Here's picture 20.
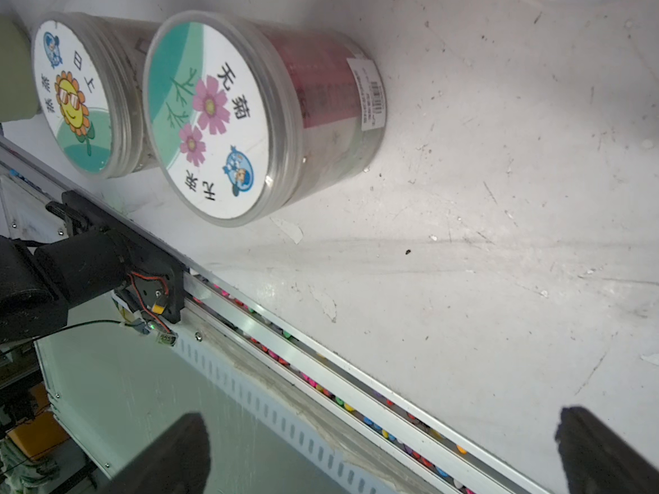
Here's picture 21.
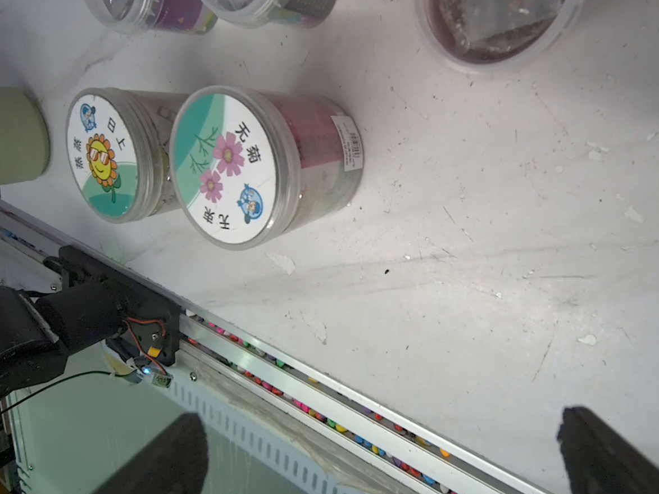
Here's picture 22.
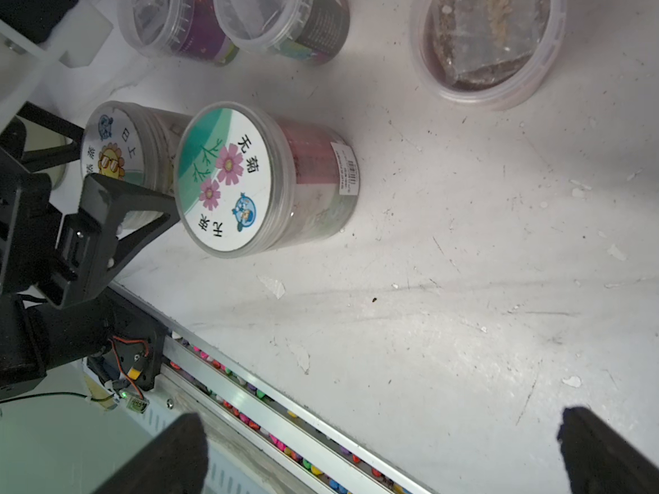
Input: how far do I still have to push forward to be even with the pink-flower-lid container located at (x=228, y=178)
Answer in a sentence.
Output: In the pointing direction, the distance still to close between the jaws and the pink-flower-lid container located at (x=228, y=178) is 13.5 centimetres.
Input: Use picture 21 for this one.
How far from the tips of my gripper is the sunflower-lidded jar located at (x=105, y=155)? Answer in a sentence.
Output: The Euclidean distance from the gripper fingertips to the sunflower-lidded jar located at (x=105, y=155) is 25.3 centimetres.
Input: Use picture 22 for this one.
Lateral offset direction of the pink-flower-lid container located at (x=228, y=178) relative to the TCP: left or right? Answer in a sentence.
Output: To center on the pink-flower-lid container located at (x=228, y=178), the arm must translate left.
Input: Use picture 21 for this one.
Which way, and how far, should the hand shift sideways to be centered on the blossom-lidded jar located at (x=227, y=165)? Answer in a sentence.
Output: The TCP must translate sideways to align with the blossom-lidded jar located at (x=227, y=165), by 8.3 centimetres to the left.
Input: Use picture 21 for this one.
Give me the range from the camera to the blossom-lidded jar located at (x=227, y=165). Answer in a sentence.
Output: The depth of the blossom-lidded jar located at (x=227, y=165) is 20.2 centimetres.
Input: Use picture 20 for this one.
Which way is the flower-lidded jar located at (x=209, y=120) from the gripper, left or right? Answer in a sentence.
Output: Relative to my fingers, the flower-lidded jar located at (x=209, y=120) is on my left.
